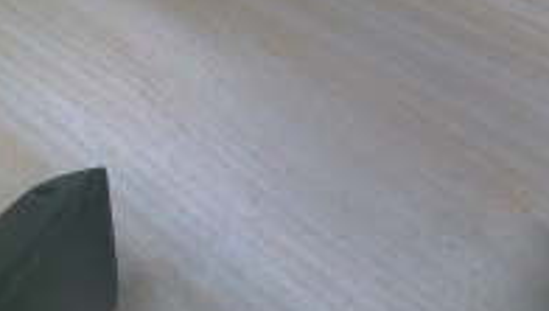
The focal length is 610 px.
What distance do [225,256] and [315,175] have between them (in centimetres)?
2.2

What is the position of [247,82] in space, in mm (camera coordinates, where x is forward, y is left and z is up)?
(124, 5, 15)

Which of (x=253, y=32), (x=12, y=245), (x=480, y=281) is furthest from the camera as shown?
(x=253, y=32)

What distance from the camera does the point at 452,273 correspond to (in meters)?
0.103

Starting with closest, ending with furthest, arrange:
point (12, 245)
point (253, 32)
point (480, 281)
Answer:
point (12, 245), point (480, 281), point (253, 32)

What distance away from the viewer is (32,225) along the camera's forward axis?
7.2cm

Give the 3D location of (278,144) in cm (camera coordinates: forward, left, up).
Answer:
(11.7, -0.1, 0.2)

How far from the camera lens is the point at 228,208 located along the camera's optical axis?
110mm

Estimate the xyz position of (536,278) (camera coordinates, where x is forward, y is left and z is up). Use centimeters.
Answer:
(10.2, -4.5, -2.1)

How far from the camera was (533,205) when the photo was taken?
0.355 feet

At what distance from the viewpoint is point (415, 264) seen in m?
0.104

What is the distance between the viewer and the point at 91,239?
0.082 meters

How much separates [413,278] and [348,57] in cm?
4.9

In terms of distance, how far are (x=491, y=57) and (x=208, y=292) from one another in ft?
0.245

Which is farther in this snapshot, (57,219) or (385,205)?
(385,205)

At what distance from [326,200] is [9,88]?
6.9 centimetres

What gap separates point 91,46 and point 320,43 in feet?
0.159

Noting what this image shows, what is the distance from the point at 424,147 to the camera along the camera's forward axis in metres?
0.115

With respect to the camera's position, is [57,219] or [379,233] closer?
[57,219]

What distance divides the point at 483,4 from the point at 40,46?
0.314 feet

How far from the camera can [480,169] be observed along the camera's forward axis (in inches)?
4.42

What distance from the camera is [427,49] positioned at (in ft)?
0.417

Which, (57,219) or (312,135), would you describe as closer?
(57,219)
